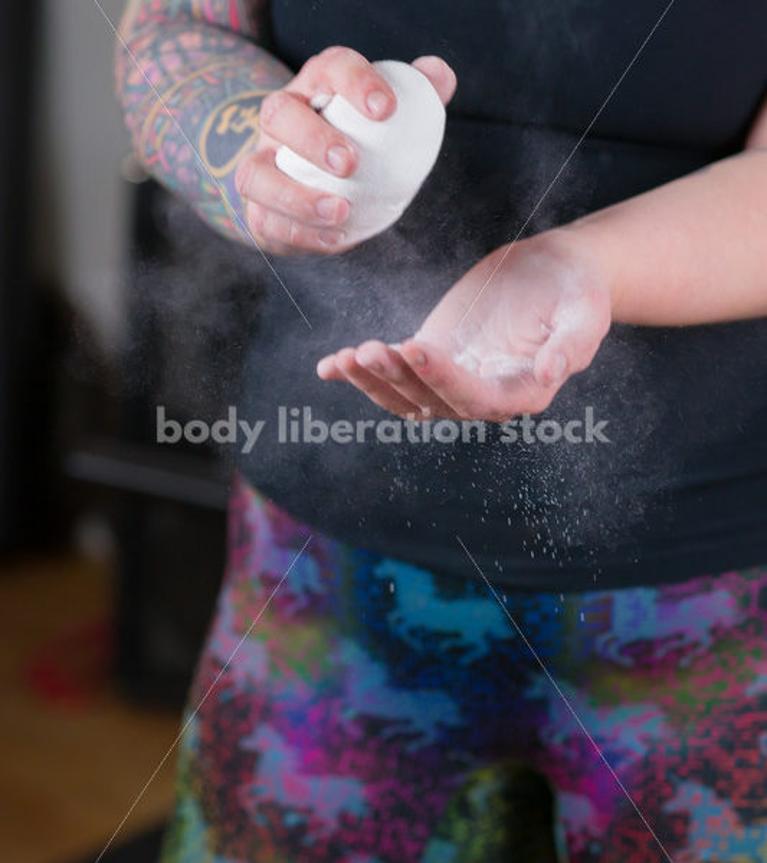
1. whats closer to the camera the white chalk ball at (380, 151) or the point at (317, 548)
white chalk ball at (380, 151)
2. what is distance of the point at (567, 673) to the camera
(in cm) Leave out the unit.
86.6
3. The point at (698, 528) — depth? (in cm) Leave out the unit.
85.3
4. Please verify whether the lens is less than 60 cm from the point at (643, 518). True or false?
False
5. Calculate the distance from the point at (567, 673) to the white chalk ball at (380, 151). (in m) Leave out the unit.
0.277
